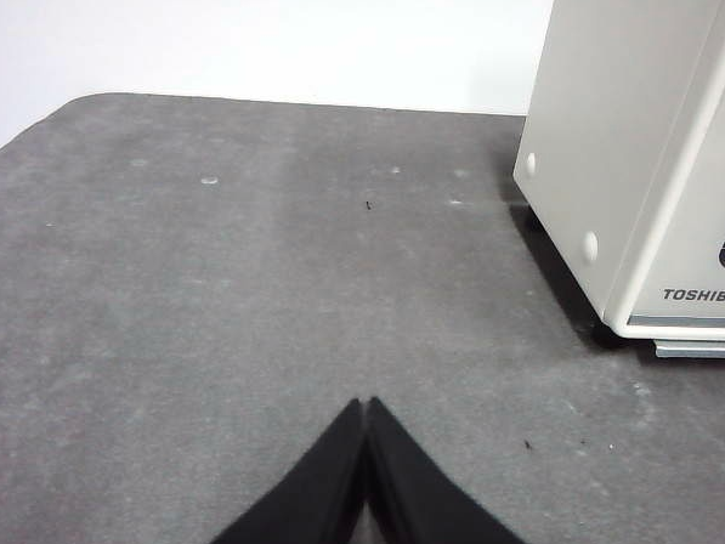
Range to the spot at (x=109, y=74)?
66.9 cm
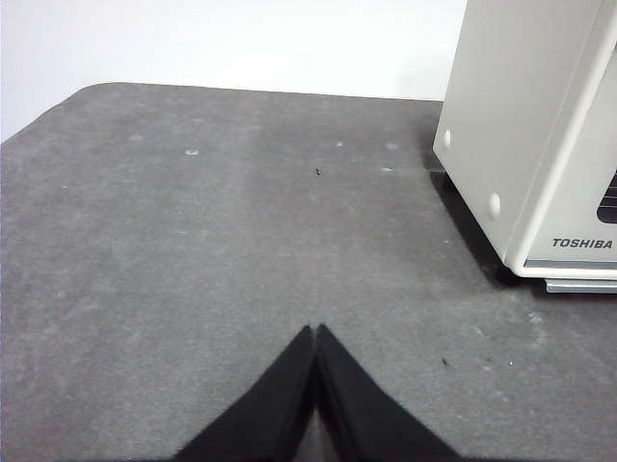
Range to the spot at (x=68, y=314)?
28.0 cm
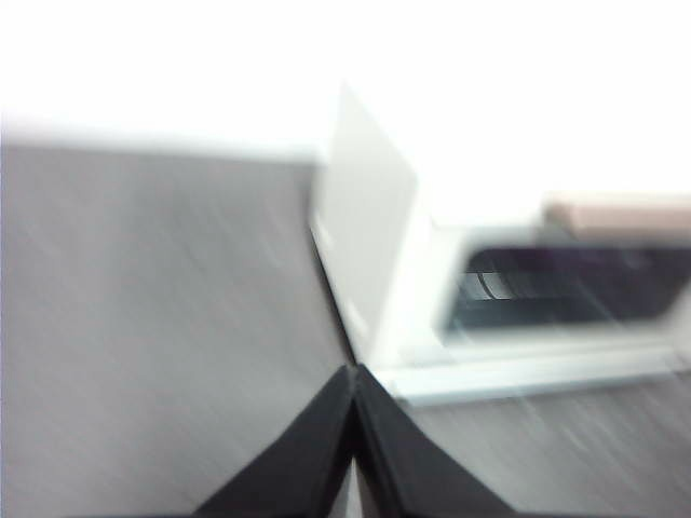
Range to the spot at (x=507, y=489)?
34.8 cm
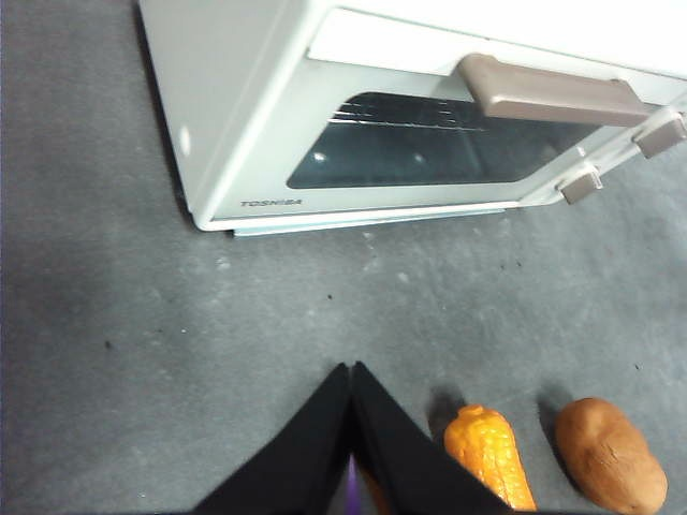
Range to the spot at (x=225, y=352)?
30.5 cm
